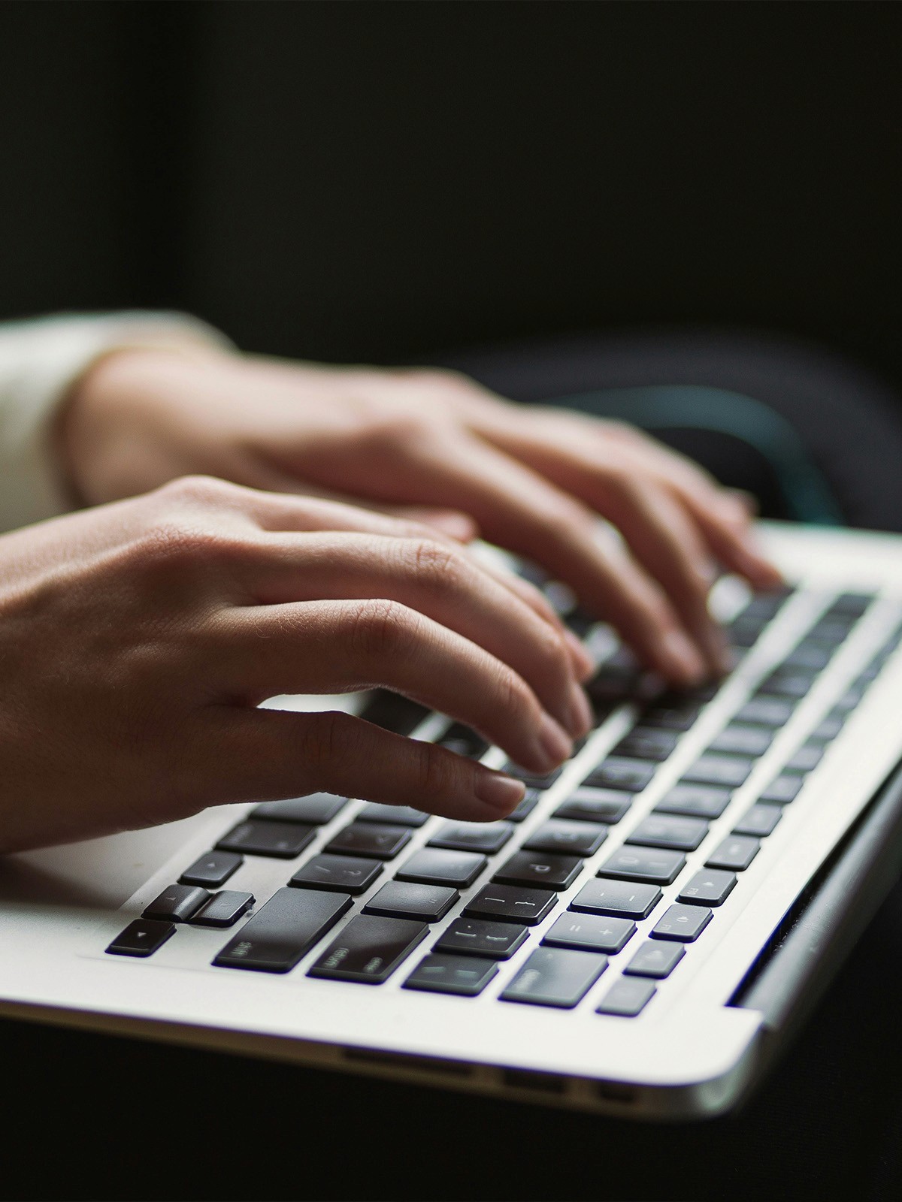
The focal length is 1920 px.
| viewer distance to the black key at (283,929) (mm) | 385 |
